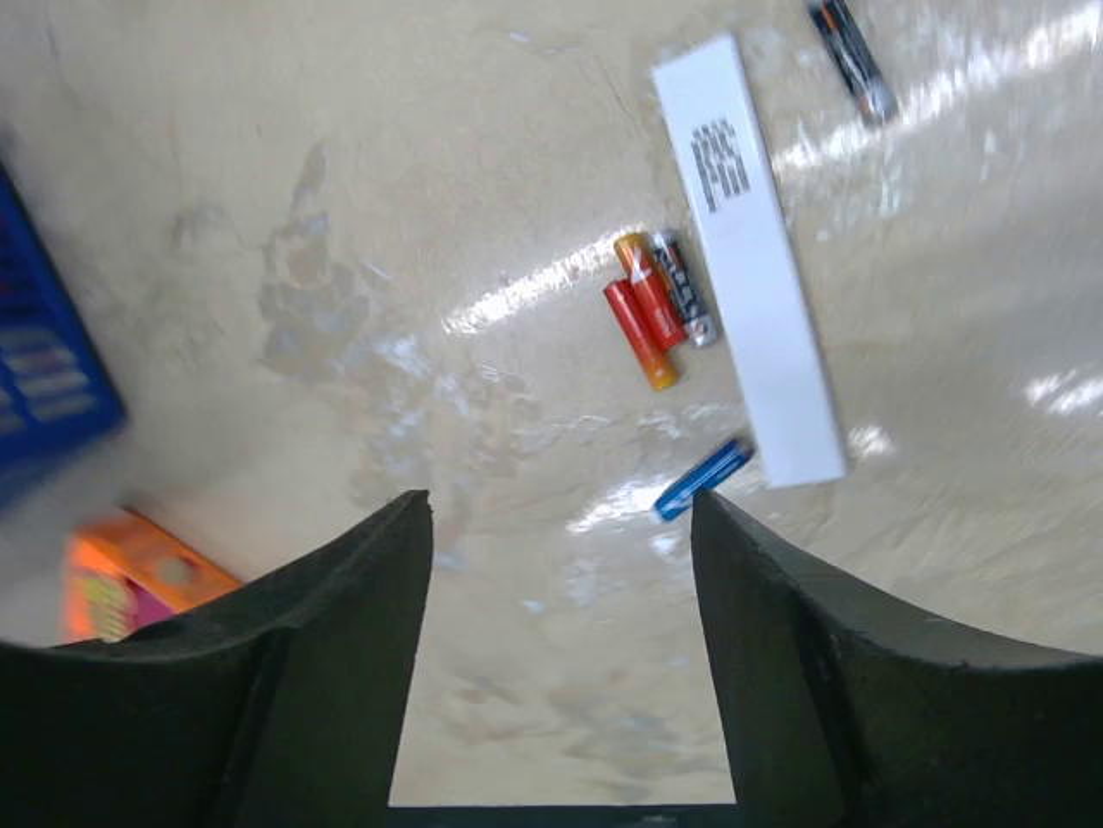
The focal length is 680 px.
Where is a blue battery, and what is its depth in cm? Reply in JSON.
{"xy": [707, 475], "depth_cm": 24.9}
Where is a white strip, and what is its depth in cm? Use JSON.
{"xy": [702, 85], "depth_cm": 21.8}
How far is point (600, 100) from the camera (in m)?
0.239
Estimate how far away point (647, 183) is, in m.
0.240
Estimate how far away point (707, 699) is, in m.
0.288
